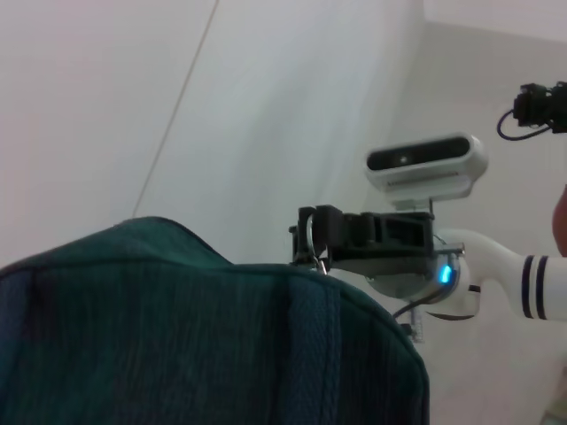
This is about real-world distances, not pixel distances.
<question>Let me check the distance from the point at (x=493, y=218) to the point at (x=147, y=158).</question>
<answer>About 47.3 inches, straight-line.</answer>
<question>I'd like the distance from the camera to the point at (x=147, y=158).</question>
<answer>Somewhere near 23.9 inches.</answer>
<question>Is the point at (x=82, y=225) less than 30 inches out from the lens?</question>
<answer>Yes</answer>
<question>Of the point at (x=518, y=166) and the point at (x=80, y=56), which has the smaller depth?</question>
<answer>The point at (x=80, y=56), by the look of it.</answer>
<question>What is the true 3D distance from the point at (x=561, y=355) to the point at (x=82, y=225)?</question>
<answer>Around 53.2 inches.</answer>
